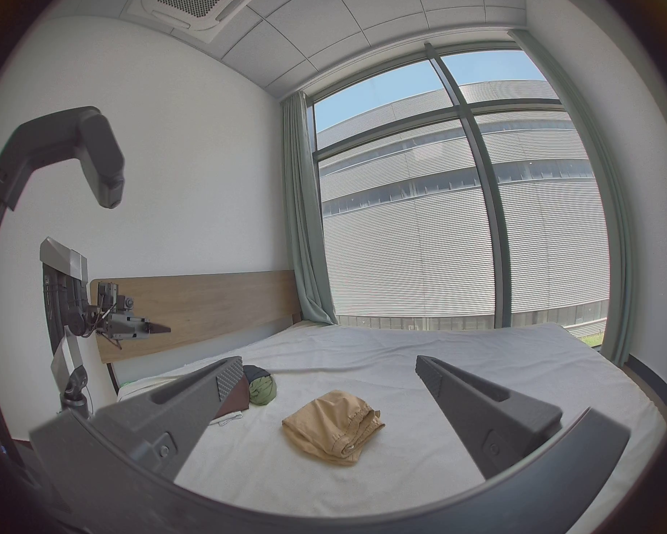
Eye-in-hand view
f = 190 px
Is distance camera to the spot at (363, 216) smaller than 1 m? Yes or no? No
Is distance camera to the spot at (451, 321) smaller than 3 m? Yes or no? Yes
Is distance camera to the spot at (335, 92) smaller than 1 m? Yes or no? No
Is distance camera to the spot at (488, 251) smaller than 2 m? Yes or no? Yes
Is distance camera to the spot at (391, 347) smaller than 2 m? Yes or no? Yes
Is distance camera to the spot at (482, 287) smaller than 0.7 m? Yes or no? No
